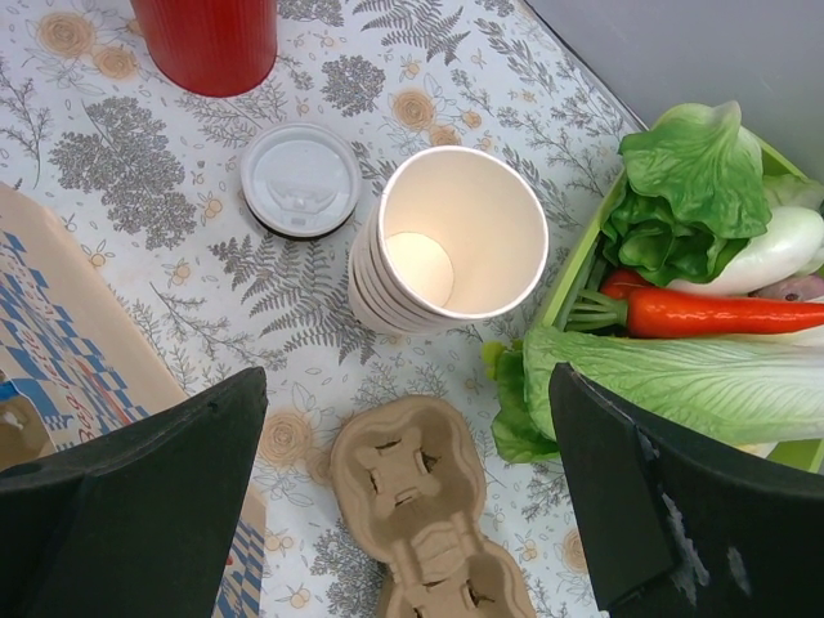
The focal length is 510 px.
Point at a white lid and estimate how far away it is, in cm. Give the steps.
Location: (299, 168)
Opposite edges: (241, 180), (361, 180)
Size in pixels = 361 - 241 = 120 px
Actual size ~ 9.1 cm
Depth = focal length * actual size / size in pixels = 510 * 9.1 / 120 = 38.7 cm
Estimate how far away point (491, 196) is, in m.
0.277
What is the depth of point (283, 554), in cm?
38.4
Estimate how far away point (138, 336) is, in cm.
37.1
